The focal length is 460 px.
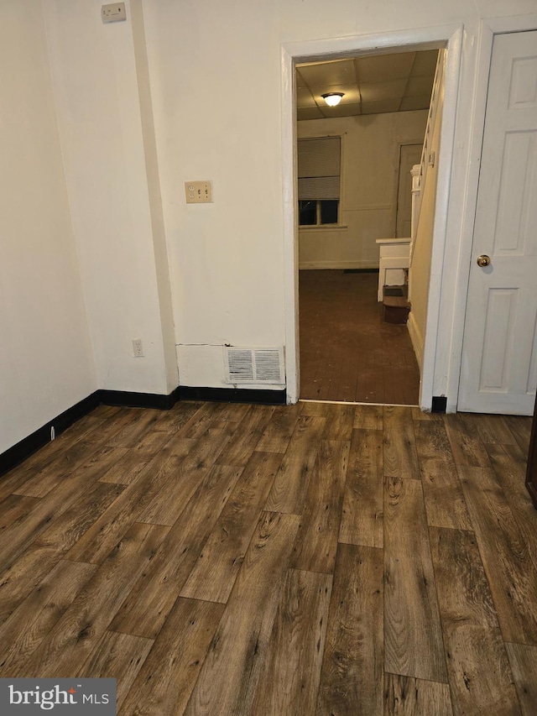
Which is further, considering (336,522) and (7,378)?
(7,378)

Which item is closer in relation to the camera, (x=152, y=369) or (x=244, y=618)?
(x=244, y=618)

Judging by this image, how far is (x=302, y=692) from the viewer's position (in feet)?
3.97

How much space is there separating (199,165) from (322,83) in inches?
174

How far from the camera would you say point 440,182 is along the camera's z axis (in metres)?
2.55

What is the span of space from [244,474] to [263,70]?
220cm

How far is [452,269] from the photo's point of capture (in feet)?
8.66

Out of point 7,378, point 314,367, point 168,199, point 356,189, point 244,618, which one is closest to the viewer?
point 244,618

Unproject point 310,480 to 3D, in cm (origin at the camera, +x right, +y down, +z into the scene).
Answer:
(20, 58, 218)

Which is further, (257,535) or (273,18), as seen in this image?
(273,18)

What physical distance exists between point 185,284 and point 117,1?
5.13ft

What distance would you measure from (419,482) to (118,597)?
1.37m

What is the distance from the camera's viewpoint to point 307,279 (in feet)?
27.5

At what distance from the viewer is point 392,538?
1768 millimetres

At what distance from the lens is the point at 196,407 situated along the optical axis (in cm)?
309

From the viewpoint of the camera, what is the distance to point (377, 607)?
57.7 inches

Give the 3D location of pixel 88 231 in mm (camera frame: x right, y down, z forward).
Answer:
(-1128, -794, 2875)

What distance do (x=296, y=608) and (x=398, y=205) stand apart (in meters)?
8.25

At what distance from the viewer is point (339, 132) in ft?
27.8

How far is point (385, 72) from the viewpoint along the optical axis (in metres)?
5.80

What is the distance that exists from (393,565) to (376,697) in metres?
0.49

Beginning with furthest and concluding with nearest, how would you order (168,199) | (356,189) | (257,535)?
1. (356,189)
2. (168,199)
3. (257,535)

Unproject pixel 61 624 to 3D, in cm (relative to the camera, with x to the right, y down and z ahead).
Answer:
(-65, 84, 144)
